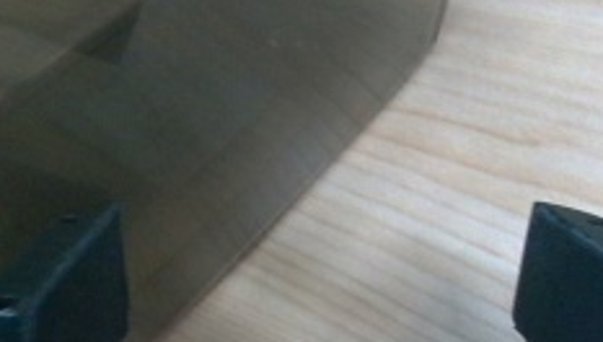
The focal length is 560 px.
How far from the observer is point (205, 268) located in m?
0.153

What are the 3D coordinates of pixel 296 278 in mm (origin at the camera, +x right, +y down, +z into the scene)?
(-2, 29, 152)

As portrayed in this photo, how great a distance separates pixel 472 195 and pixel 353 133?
0.136 ft

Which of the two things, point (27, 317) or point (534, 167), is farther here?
point (534, 167)

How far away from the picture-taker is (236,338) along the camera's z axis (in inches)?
5.60

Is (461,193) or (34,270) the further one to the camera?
(461,193)

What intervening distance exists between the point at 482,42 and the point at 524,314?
0.436ft

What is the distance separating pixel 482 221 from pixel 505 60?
69 mm

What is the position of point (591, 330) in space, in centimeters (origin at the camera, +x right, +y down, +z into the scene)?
(4.2, 2.3, 8.2)

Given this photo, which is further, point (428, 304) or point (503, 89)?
point (503, 89)

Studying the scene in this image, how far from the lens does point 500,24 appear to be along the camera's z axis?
0.215 m

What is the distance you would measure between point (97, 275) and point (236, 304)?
0.070m

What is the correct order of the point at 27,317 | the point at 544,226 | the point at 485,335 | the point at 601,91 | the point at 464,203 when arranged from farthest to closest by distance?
the point at 601,91
the point at 464,203
the point at 485,335
the point at 544,226
the point at 27,317

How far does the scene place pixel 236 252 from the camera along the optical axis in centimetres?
15.9

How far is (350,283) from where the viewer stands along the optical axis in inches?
5.90

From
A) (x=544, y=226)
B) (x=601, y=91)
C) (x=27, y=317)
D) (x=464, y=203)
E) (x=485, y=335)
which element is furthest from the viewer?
(x=601, y=91)

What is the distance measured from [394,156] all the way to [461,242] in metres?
0.036

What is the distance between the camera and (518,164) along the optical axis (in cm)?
17.2

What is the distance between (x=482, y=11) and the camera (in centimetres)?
22.1

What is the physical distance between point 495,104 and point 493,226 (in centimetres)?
4.8

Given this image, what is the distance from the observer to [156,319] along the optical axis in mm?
145

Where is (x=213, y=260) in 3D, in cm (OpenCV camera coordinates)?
(-2.5, 2.5, 15.4)

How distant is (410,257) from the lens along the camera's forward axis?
0.504 feet
